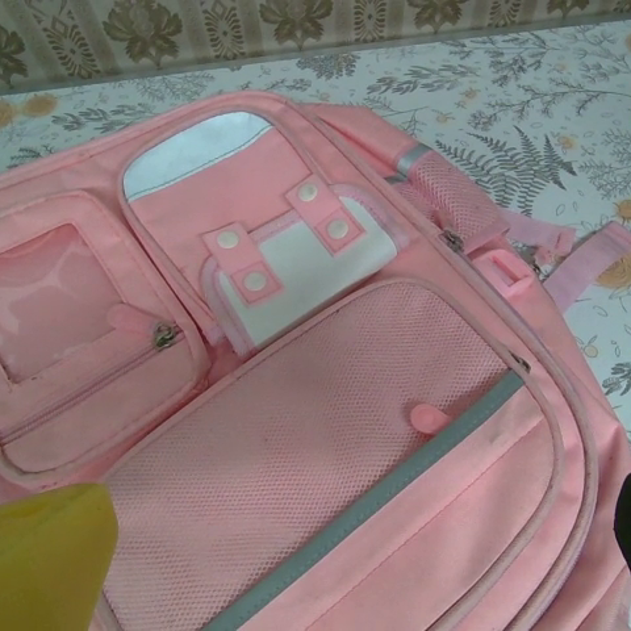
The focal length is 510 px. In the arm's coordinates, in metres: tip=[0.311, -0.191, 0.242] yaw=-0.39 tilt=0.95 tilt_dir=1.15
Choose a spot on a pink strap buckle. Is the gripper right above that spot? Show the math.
Pink strap buckle: at (237, 253)
Where the gripper would land: (354, 557)
Gap right in the picture ≈ -0.069 m
Gap up in the picture ≈ 0.165 m
Picture right, in the arm's axes = (cos(yaw), sin(yaw)) = (cos(-0.39), sin(-0.39)) = (0.925, -0.380)
Picture up, in the arm's axes = (-sin(yaw), cos(yaw)) = (0.380, 0.925)
Move = gap right * picture right + gap up * picture up = -0.069 * (0.925, -0.380) + 0.165 * (0.380, 0.925) = (-0.001, 0.179) m
Goal = tip + move = (0.311, -0.191) + (-0.001, 0.179) = (0.310, -0.012) m
Distance to move = sqrt((-0.001)^2 + 0.179^2) = 0.179 m
Lined up (within 0.02 m)? 0.179 >= 0.02, so no
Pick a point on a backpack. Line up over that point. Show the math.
Backpack: at (242, 309)
Where the gripper would land: (354, 557)
Gap right in the picture ≈ -0.062 m
Gap up in the picture ≈ 0.128 m
Picture right, in the arm's axes = (cos(yaw), sin(yaw)) = (cos(-0.39), sin(-0.39)) = (0.925, -0.380)
Picture up, in the arm's axes = (-sin(yaw), cos(yaw)) = (0.380, 0.925)
Move = gap right * picture right + gap up * picture up = -0.062 * (0.925, -0.380) + 0.128 * (0.380, 0.925) = (-0.009, 0.142) m
Goal = tip + move = (0.311, -0.191) + (-0.009, 0.142) = (0.302, -0.049) m
Distance to move = sqrt((-0.009)^2 + 0.142^2) = 0.142 m
Already lined up (within 0.02 m)? 0.142 >= 0.02, so no
